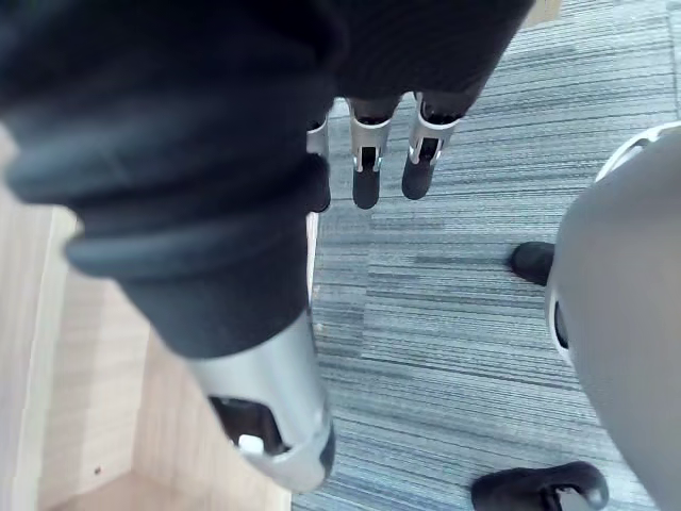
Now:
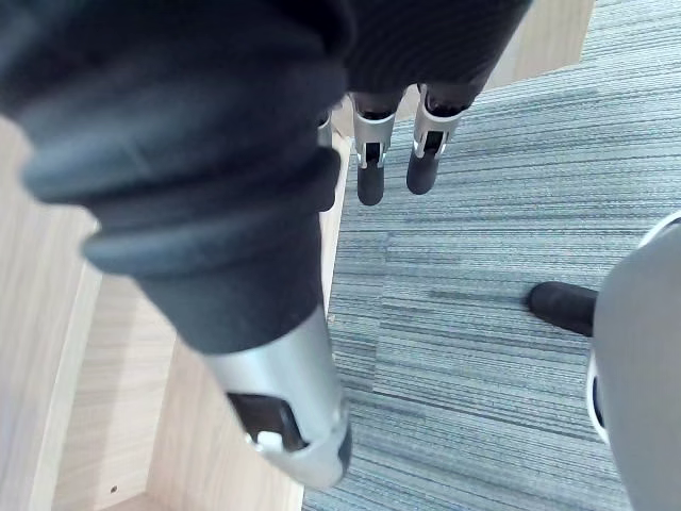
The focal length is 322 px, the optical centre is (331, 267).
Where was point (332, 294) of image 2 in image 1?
[316, 266]
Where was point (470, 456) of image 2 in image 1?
[456, 411]
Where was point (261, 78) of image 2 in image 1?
on the gripper
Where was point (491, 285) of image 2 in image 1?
[475, 248]
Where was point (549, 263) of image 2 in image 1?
[531, 224]
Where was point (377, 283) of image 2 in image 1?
[362, 252]
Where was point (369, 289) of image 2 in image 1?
[355, 258]
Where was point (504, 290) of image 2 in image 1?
[488, 252]
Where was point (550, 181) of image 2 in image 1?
[531, 142]
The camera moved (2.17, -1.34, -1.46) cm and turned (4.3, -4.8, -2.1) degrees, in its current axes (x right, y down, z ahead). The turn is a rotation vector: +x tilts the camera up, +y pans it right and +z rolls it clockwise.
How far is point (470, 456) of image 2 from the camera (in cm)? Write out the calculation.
Same point in image 1: (456, 411)
Lens distortion: small
With the camera's turn undone = (456, 411) rotated by (-4.3, 4.8, 2.1) degrees = (488, 453)
Disparity in x = 488 - 470 = 18 px
Pixels from centre = 488 - 331 = 157 px
Depth = (focal length * move right - pixels from centre * move ahead) / disparity = (322 * 2.17 - 157 * (-1.46)) / 18 = (698.74 - (-229.22)) / 18 = 927.96 / 18 = 51.6 cm
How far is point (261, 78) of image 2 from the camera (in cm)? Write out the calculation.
Same point in image 1: it moves with the camera, so can't triangulate
Depth by eye ~ 4.3 cm
